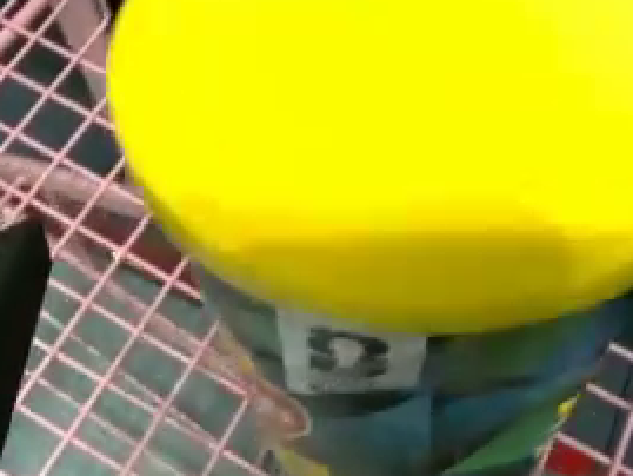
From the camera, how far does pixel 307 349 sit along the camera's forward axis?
8.4 cm

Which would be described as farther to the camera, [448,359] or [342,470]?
[342,470]

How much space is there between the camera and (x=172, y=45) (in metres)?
0.083

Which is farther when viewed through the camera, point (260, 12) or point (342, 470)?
point (342, 470)

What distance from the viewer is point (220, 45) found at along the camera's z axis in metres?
0.082

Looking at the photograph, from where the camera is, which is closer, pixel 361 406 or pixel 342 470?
pixel 361 406

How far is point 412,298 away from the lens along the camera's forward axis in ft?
0.231

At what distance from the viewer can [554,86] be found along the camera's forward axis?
0.076 meters

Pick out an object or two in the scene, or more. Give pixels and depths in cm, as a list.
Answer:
- lid [436, 71]: 7.7 cm

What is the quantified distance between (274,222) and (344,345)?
0.016m

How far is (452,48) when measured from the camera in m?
0.078

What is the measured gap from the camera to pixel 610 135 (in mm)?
74

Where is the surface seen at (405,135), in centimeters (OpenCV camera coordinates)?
(0.8, -1.0, 7.4)

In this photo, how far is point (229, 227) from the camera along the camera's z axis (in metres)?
0.074

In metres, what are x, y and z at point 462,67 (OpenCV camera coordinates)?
(0.014, -0.017, 0.077)

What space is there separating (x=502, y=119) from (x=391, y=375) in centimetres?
3.0
